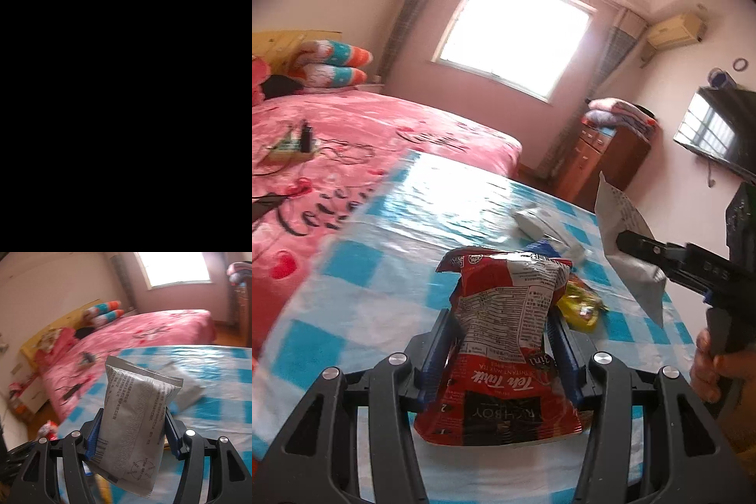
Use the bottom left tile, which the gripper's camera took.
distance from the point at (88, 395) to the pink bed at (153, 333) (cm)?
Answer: 68.2 centimeters
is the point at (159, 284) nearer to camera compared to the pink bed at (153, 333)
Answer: no
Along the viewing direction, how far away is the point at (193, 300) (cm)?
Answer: 174.8 centimeters
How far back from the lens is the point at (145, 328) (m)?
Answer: 1.010 meters
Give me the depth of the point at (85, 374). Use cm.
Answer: 75.8 centimeters
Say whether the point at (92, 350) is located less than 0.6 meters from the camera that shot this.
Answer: no
